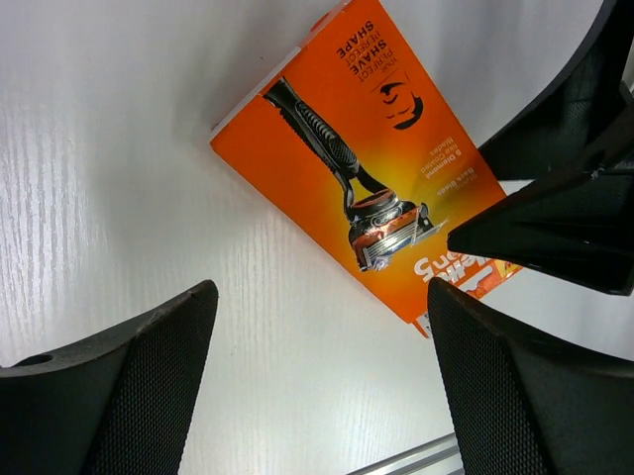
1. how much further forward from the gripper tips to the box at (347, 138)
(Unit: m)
0.083 metres more.
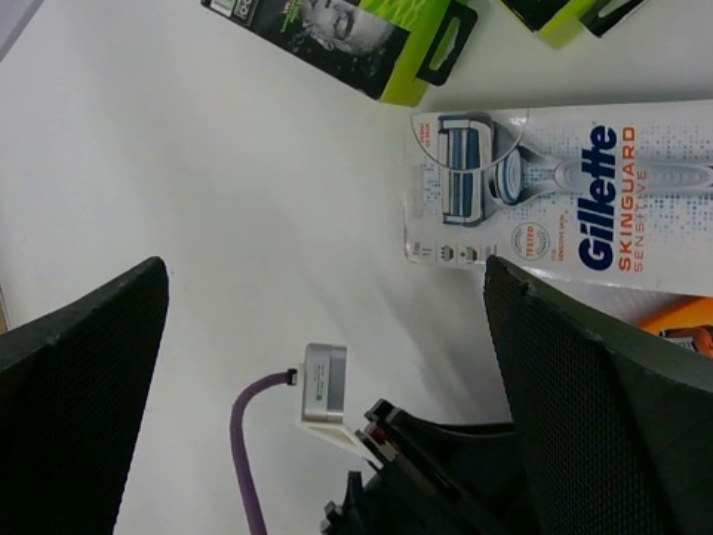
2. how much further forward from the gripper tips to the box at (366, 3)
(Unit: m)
0.249 metres more.
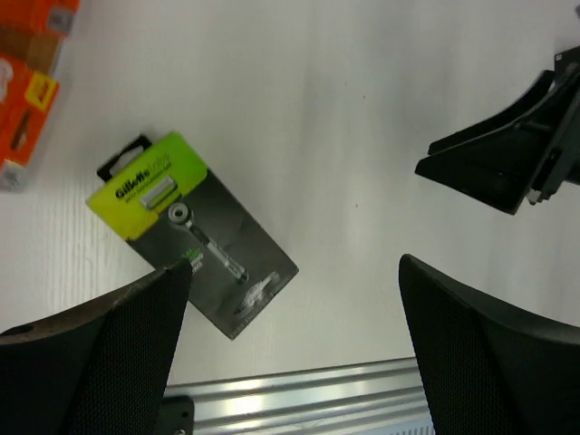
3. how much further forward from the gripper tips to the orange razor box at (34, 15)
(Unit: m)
0.220 metres more.
